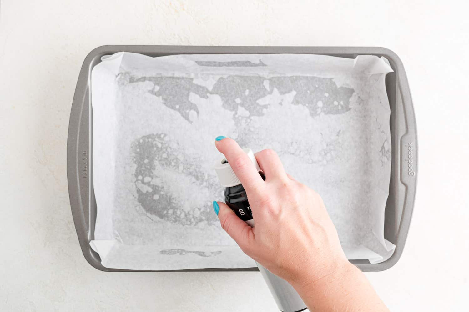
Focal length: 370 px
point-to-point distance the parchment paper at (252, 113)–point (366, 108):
14.2 cm
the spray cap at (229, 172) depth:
31.8 cm
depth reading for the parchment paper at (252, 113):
46.1 cm
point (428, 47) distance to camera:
46.8 cm
